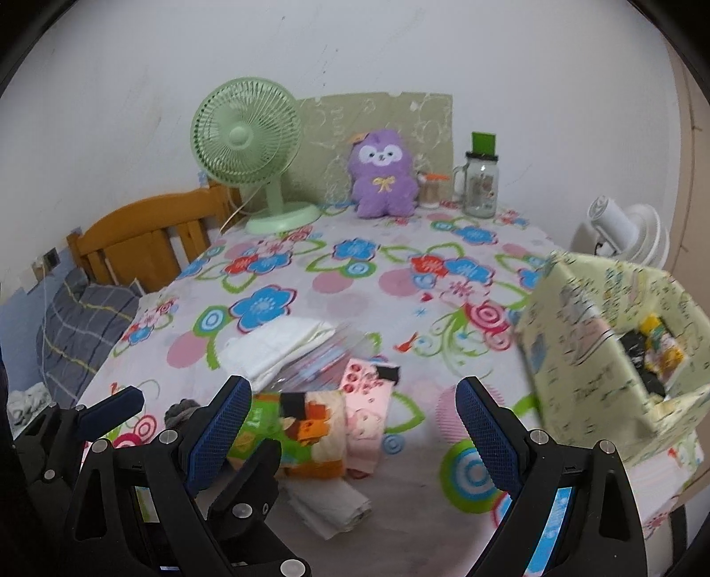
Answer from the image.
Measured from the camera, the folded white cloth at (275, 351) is 200 mm away.
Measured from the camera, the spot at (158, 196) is 624 mm away.
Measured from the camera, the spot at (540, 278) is 184 mm away.
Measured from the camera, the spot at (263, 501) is 79 mm away.
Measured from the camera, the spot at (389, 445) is 169 mm away.
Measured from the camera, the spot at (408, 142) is 562 mm away.
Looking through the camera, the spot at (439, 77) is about 451 mm away.
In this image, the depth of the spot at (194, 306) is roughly 333 mm.
